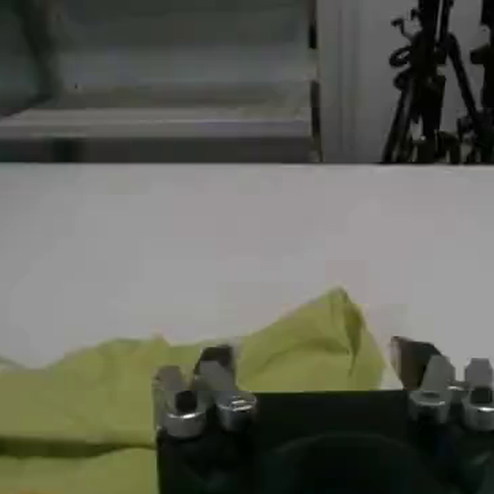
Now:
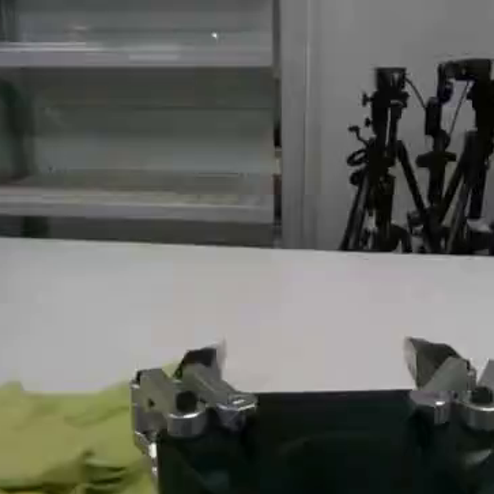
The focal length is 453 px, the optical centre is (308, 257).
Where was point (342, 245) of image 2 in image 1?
[384, 157]
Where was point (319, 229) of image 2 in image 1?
[359, 139]
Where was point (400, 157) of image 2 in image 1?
[451, 53]
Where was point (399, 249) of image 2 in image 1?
[447, 160]
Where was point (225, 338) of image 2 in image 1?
[269, 268]
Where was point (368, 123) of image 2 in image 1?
[413, 14]
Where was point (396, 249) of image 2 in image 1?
[444, 160]
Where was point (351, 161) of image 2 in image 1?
[395, 61]
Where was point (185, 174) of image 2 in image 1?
[215, 86]
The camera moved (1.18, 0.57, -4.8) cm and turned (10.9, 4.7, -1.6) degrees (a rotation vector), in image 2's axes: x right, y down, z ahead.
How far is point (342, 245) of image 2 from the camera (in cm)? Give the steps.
Match in image 1: (384, 157)
Lens distortion: small
Without the rotation = (384, 157) rotated by (-10.9, -4.7, 1.6) degrees = (346, 247)
Parallax in x = 346 - 342 = 4 px, too small to triangulate
Depth ≈ 148.2 cm
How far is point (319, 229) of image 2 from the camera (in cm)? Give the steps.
Match in image 1: (359, 139)
Lens distortion: small
Without the rotation = (359, 139) rotated by (-10.9, -4.7, 1.6) degrees = (323, 229)
Parallax in x = 323 - 319 = 4 px, too small to triangulate
Depth ≈ 165.0 cm
